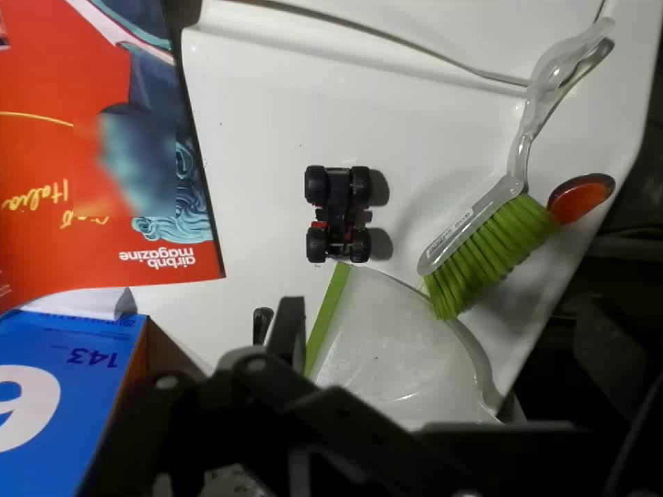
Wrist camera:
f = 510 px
- camera range to the green brush at [489, 251]: 450 millimetres
- nearest to cam (the surface at [226, 295]|the surface at [381, 137]): the surface at [381, 137]
- Distance (the car at [338, 214], the green brush at [489, 251]): 142 millimetres
- the surface at [70, 255] camera range: 467 millimetres
